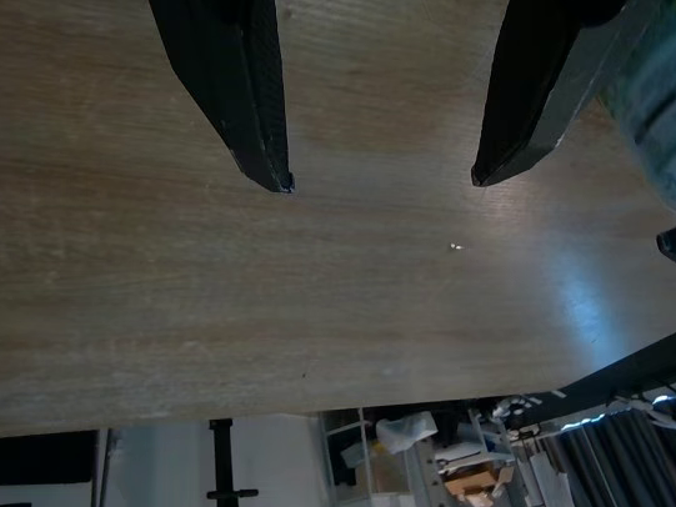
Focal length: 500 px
Between the surface at x=491, y=101 and the surface at x=426, y=327, what's closest to the camera? Format: JSON
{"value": "surface at x=491, y=101"}
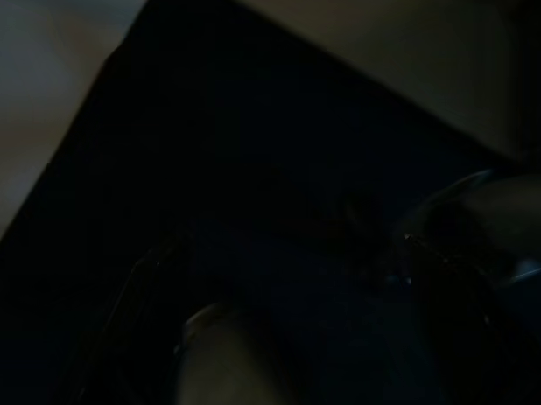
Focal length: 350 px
Between the surface at x=513, y=115 and the surface at x=408, y=238, what's closest to the camera? Format: JSON
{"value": "surface at x=408, y=238"}
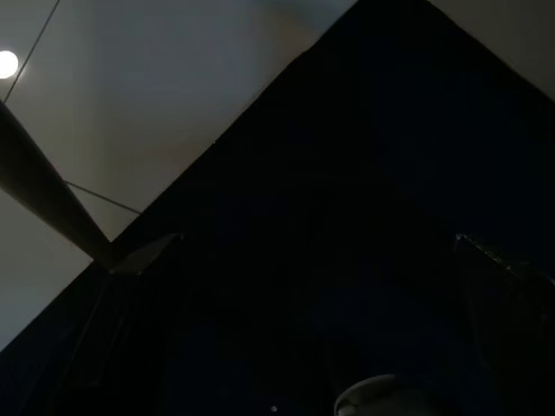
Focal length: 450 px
Between the surface at x=473, y=251 and the surface at x=24, y=47, what's closest to the camera? Format: JSON
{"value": "surface at x=473, y=251"}
